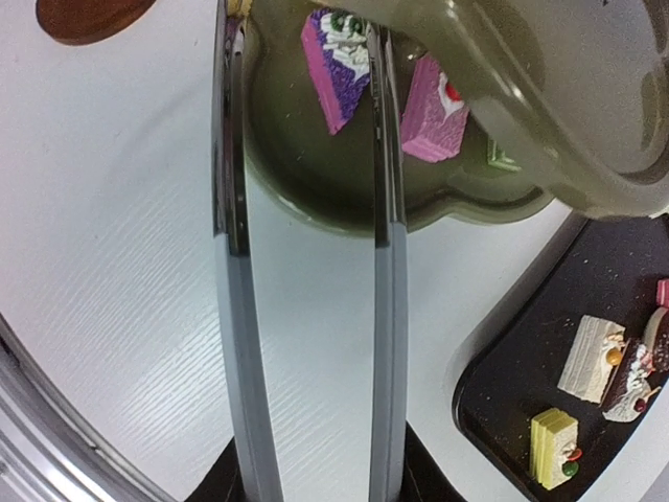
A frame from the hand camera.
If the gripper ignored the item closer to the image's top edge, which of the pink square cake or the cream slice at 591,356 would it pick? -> the cream slice
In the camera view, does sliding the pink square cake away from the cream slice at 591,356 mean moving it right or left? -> left
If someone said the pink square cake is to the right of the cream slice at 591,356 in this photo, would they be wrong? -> yes
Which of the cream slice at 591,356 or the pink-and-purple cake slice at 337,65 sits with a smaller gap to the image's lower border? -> the cream slice
